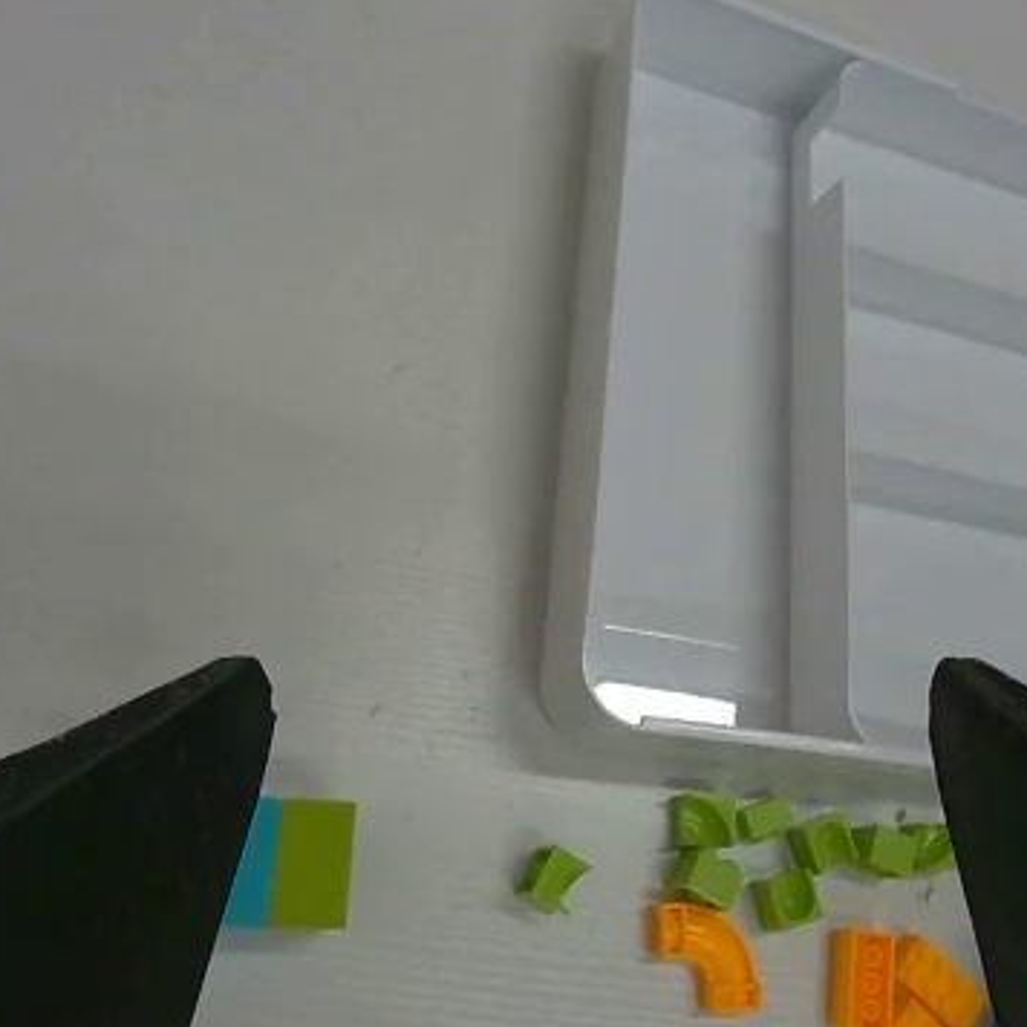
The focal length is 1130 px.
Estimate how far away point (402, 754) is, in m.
0.326
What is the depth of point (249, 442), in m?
0.335
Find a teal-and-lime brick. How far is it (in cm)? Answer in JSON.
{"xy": [295, 866], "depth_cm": 27.8}
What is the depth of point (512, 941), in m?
0.324
